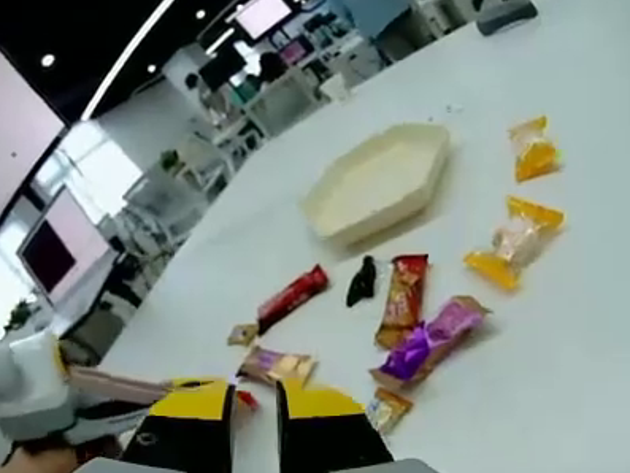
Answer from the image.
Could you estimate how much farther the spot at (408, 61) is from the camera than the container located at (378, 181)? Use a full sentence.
Behind the container located at (378, 181), at a greater camera distance, sits the spot at (408, 61), by 0.43 m.

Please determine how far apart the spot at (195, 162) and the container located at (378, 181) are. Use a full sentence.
The segment joining the spot at (195, 162) and the container located at (378, 181) has a length of 3.31 m.

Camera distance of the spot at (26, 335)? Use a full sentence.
In this image, the depth of the spot at (26, 335) is roughly 1.58 m.

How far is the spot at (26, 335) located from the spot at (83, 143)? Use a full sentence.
Measured in 3D, the distance from the spot at (26, 335) to the spot at (83, 143) is 3.29 m.

